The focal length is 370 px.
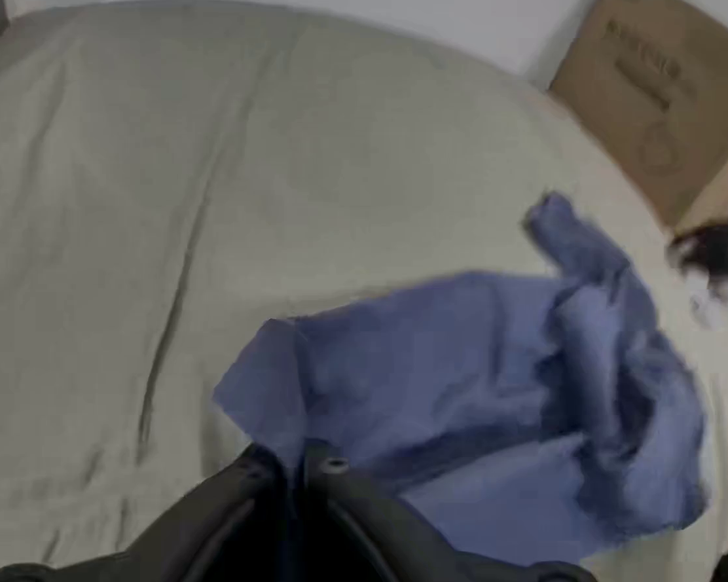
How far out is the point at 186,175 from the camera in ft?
0.89

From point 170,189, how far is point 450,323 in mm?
235

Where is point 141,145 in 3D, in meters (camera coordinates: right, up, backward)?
(-0.194, 0.134, -0.276)

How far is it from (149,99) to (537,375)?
0.46 metres

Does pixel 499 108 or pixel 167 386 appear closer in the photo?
pixel 167 386

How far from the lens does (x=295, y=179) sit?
1.009 feet

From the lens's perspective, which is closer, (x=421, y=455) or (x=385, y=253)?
(x=421, y=455)

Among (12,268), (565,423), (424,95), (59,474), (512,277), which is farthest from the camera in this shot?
(424,95)

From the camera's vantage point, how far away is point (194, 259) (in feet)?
0.75

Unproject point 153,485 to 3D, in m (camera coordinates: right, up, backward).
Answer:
(-0.099, -0.098, -0.146)

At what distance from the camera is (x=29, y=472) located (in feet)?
0.40

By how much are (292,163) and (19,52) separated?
565 millimetres

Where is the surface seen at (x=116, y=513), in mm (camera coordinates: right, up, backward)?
(-114, -111, -131)

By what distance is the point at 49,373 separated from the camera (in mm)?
153

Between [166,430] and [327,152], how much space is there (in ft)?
0.94

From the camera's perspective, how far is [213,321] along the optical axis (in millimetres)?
209

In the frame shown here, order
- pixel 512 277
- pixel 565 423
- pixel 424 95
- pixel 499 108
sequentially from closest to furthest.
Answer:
pixel 565 423
pixel 512 277
pixel 424 95
pixel 499 108

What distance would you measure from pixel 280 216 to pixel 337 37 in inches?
21.54

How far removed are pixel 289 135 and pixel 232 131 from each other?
0.185ft

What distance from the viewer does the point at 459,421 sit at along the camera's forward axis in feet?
0.77

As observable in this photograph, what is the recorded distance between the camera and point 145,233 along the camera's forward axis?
0.742 ft

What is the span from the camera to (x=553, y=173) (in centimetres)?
52.8

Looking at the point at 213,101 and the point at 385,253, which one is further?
the point at 213,101
